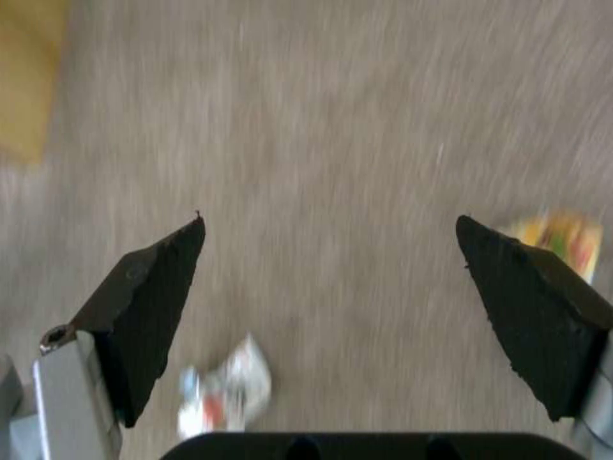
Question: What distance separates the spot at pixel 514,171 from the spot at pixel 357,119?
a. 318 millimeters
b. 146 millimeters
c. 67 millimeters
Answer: b

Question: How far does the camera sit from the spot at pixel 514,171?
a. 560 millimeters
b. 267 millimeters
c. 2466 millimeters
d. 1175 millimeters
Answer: b

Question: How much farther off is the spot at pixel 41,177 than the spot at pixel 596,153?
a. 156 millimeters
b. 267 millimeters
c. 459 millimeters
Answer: a

